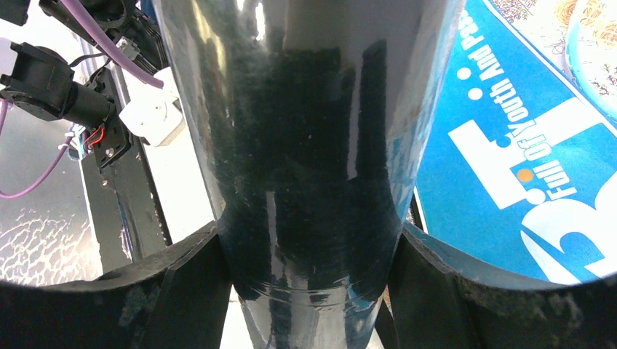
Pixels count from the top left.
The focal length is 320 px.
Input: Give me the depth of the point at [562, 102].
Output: ~0.259 meters
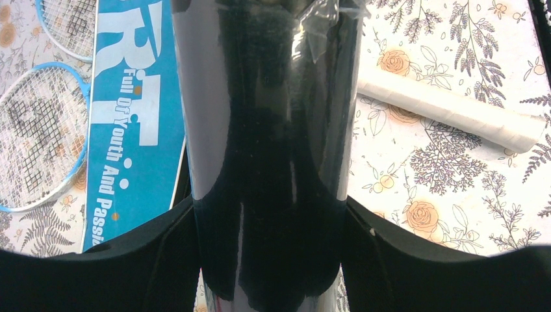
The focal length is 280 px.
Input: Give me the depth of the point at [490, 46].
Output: ~0.248 meters
